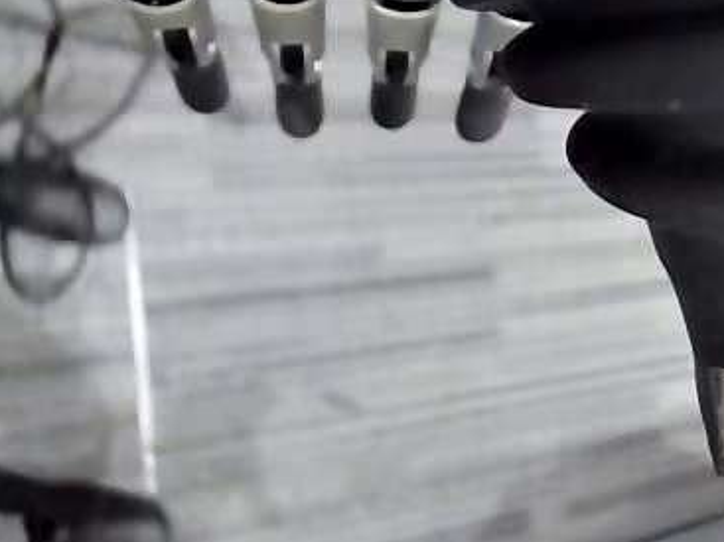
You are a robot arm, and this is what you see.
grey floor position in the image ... (360,310)
